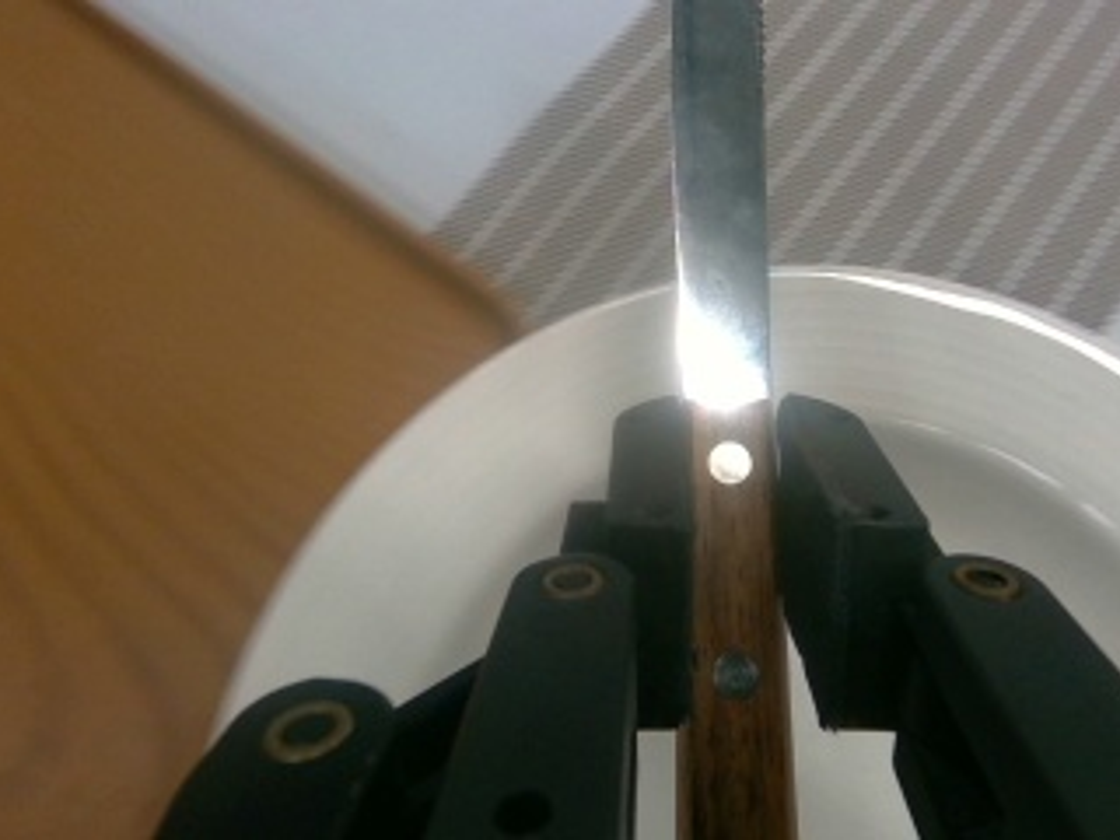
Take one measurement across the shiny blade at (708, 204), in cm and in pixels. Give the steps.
Actual span ≈ 1.1 cm
Opposite edges: (677, 205), (765, 203)
Span in pixels = √((765 - 677)² + (205 - 203)²) = 88 px
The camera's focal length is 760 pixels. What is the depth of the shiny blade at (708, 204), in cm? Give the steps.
Depth = focal length × actual span / span in pixels = 760 × 1.1 / 88 = 9.5 cm
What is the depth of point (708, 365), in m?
0.09
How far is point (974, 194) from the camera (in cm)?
19.6
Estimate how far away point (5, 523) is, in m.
0.18
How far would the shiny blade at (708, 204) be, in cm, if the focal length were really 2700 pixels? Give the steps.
Depth = focal length × actual span / span in pixels = 2700 × 1.1 / 88 = 33.8 cm
